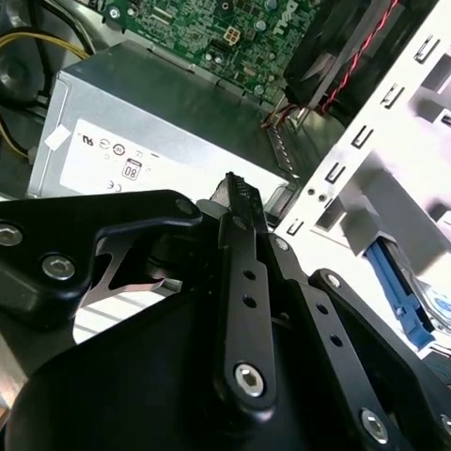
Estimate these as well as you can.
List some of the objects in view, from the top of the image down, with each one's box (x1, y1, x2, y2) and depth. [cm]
- green circuit board: [101, 0, 322, 103]; 29.9 cm
- silver power supply unit: [28, 42, 300, 210]; 19.4 cm

